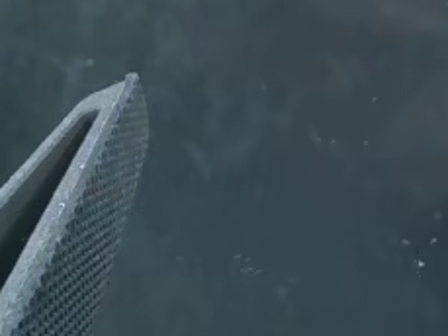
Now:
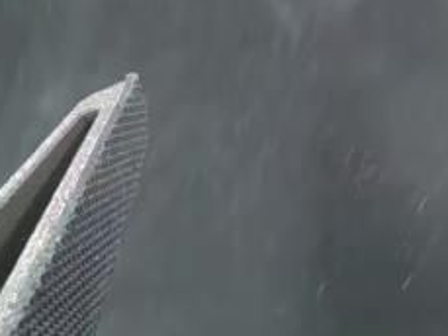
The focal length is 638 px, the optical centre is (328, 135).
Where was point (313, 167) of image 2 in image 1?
[215, 269]
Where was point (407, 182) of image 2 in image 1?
[275, 278]
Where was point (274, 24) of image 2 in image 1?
[194, 167]
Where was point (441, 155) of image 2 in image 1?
[298, 259]
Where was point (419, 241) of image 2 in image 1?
[279, 317]
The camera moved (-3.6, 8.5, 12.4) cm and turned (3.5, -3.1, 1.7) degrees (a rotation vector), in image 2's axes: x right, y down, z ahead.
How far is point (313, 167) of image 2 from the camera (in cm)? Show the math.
Same point in image 1: (215, 269)
Lens distortion: small
With the camera's turn undone = (215, 269) rotated by (-3.5, 3.1, -1.7) degrees = (254, 312)
Parallax in y = 312 − 167 = 145 px
Pixels from centre = 312 − 135 = 177 px
Depth = (focal length × move down − pixels from centre × move ahead) / parallax = (638 × 8.5 − 177 × 12.4) / 145 = (5423 − 2194.8) / 145 = 3228.2 / 145 = 22.3 cm
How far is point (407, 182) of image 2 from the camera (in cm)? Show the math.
Same point in image 1: (275, 278)
Lens distortion: small
With the camera's turn undone = (275, 278) rotated by (-3.5, 3.1, -1.7) degrees = (314, 320)
Parallax in y = 320 − 182 = 138 px
Pixels from centre = 320 − 135 = 185 px
Depth = (focal length × move down − pixels from centre × move ahead) / parallax = (638 × 8.5 − 185 × 12.4) / 138 = (5423 − 2294) / 138 = 3129 / 138 = 22.7 cm
